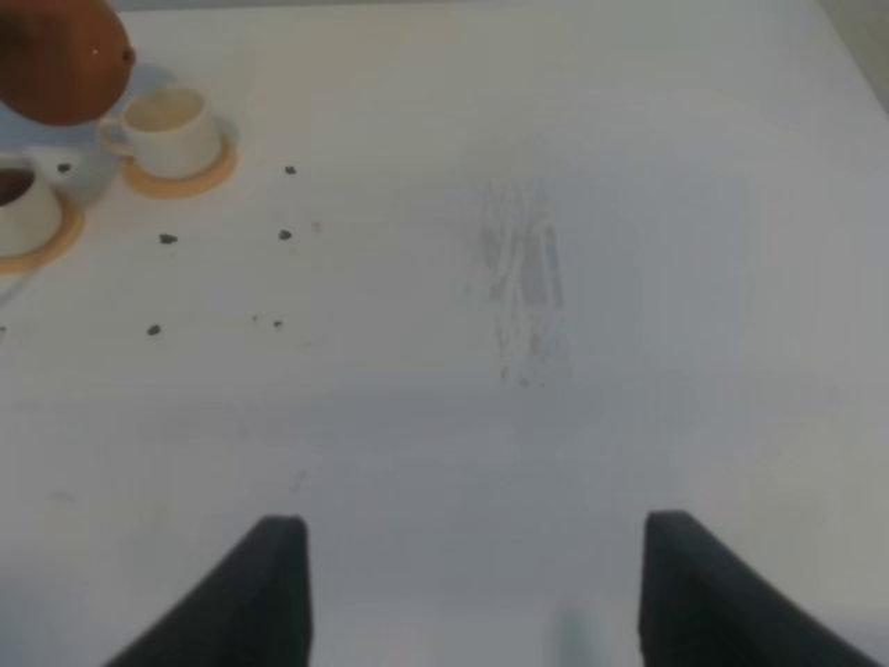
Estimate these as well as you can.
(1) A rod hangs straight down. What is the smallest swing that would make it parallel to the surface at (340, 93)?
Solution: approximately 90°
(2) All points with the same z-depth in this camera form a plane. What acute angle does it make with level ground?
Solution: approximately 40°
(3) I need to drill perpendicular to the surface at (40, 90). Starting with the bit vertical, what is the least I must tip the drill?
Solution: approximately 86°
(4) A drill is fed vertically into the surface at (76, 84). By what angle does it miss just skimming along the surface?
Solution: approximately 1°
